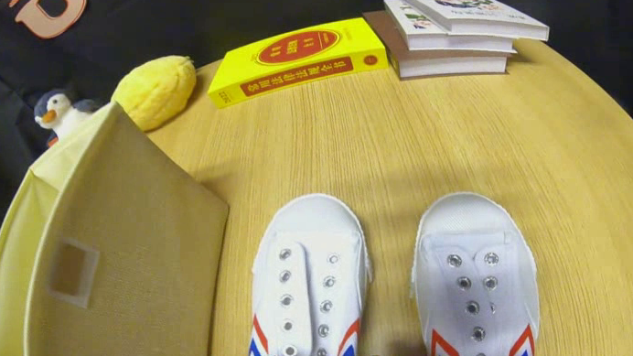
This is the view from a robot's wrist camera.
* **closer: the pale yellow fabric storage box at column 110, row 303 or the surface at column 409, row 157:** pale yellow fabric storage box at column 110, row 303
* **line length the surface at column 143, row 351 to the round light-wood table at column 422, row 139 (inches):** 12.8
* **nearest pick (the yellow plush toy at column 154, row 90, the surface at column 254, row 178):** surface at column 254, row 178
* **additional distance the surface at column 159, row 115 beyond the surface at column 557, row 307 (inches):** 12.5
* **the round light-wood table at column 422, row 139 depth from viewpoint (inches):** 11.6
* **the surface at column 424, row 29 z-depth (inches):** 13.1
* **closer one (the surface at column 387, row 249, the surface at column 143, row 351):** surface at column 143, row 351
